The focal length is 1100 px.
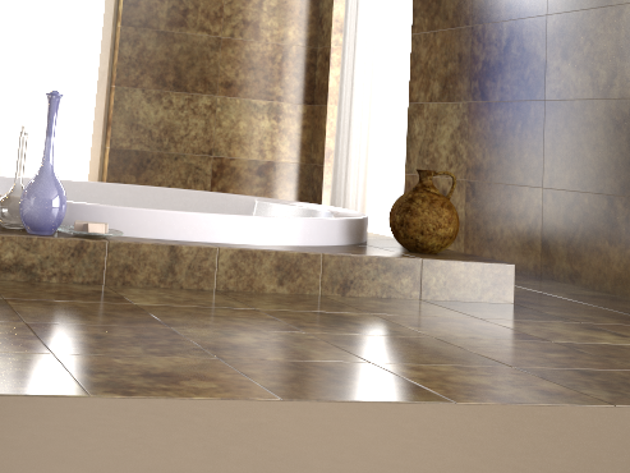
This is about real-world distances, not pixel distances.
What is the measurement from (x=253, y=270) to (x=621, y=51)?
180cm

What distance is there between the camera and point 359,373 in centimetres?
231

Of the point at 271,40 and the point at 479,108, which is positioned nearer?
the point at 479,108

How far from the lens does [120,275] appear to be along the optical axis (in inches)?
128

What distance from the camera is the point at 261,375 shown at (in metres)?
2.19

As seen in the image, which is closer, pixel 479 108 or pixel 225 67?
pixel 479 108

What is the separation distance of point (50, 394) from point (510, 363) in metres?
1.14

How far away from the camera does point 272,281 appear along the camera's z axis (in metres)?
3.43

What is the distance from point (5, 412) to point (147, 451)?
0.85ft

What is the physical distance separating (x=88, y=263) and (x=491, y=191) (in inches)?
94.2

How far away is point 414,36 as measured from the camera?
18.9 feet

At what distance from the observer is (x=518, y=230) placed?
493 cm

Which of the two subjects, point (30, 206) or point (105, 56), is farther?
point (105, 56)

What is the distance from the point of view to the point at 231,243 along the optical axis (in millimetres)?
3507

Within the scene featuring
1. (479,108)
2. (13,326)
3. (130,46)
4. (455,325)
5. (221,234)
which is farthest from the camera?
(130,46)

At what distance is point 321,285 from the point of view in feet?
11.5

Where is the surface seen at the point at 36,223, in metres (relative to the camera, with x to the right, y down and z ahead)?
(-0.78, -0.03, 3.16)

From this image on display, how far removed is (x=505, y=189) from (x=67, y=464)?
3.73 meters

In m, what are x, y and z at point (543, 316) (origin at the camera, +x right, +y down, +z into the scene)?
(0.66, 0.21, 3.53)

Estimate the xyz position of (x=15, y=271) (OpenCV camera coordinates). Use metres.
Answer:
(-0.83, 0.10, 3.12)

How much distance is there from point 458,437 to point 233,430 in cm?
36

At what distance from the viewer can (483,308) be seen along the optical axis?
11.7 ft

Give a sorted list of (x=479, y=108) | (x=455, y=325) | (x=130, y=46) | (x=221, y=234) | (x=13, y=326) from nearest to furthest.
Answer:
(x=13, y=326), (x=455, y=325), (x=221, y=234), (x=479, y=108), (x=130, y=46)
